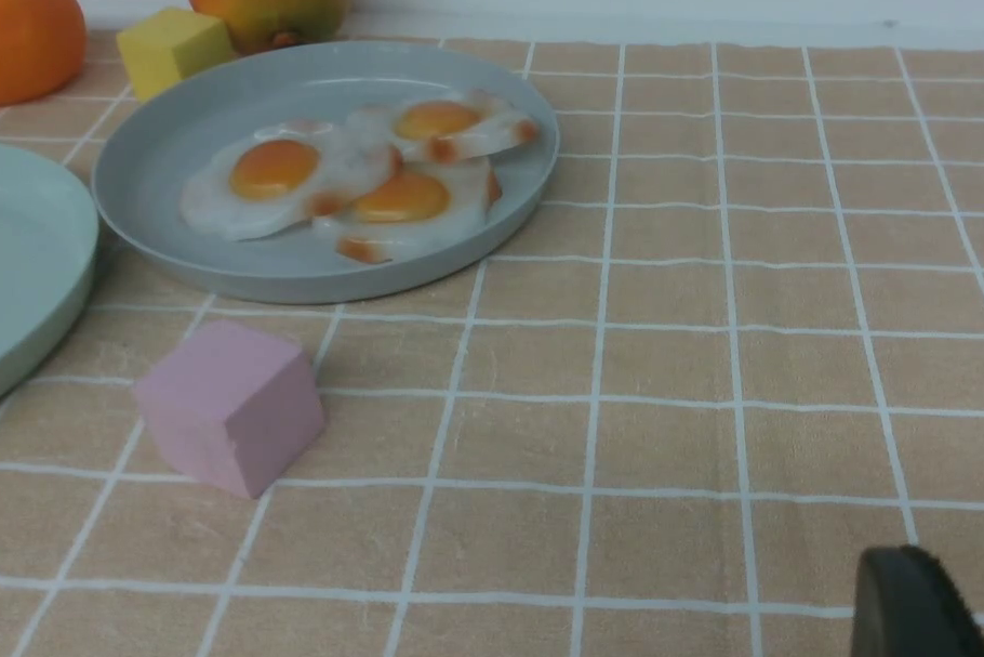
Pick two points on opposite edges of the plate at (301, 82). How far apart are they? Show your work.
Actual size: about 18.2 cm
Edges: (96, 200), (558, 146)
Apparent size = sqrt((558 - 96)^2 + (200 - 146)^2) = 465 px
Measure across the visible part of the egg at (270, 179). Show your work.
Actual size: about 8.5 cm
Edges: (181, 212), (381, 140)
Apparent size = sqrt((381 - 181)^2 + (212 - 140)^2) = 213 px
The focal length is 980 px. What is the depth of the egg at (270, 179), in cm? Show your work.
Distance = focal length * actual size / apparent size = 980 * 8.5 / 213 = 39.1 cm
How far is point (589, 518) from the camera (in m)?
0.288
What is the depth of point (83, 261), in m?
0.353
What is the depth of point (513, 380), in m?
0.332
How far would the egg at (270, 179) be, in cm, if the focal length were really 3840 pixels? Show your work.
Distance = focal length * actual size / apparent size = 3840 * 8.5 / 213 = 153.2 cm
